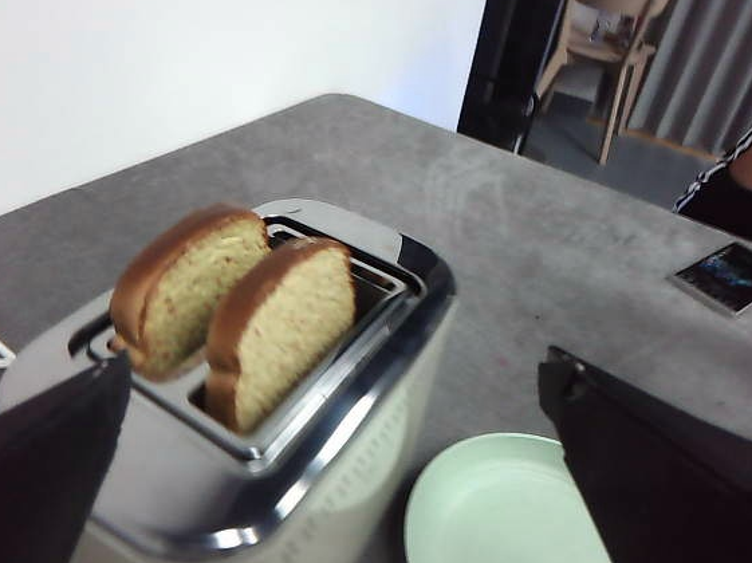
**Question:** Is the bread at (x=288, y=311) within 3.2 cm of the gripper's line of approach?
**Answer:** no

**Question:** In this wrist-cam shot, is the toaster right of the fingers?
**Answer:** no

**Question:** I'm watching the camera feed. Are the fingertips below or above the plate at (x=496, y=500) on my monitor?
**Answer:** above

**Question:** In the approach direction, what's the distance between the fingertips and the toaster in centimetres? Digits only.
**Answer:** 8.4

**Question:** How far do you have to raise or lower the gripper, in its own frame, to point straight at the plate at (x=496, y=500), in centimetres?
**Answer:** down by 26.8

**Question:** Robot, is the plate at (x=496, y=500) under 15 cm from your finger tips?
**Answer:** no

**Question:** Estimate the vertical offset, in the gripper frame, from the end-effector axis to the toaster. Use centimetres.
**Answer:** down by 11.0

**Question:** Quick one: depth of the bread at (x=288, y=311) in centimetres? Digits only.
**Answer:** 29.6

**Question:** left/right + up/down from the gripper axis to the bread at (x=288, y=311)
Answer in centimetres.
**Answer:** left by 2.4 / down by 6.2

